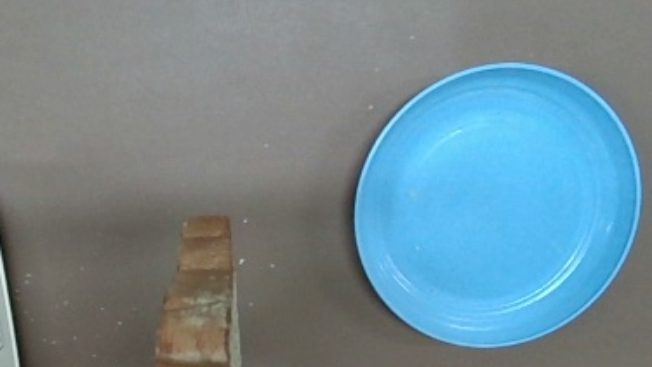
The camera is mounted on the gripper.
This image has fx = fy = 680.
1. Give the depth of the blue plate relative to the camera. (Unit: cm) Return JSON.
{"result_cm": 47.9}
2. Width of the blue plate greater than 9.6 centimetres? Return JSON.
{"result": true}
